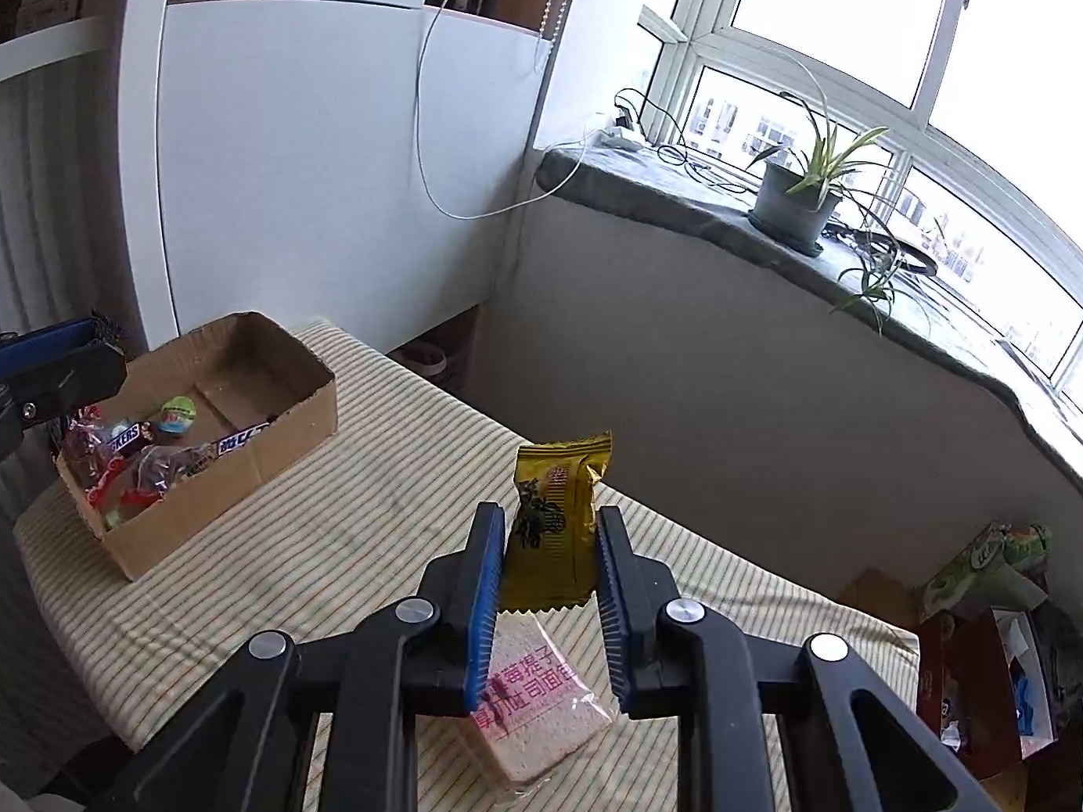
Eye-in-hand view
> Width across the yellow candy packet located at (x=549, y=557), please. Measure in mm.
18
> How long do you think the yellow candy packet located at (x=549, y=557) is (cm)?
4.1
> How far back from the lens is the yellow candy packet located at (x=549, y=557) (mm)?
105
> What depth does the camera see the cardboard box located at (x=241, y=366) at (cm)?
44.3
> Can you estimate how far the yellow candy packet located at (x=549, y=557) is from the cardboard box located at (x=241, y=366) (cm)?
47.2
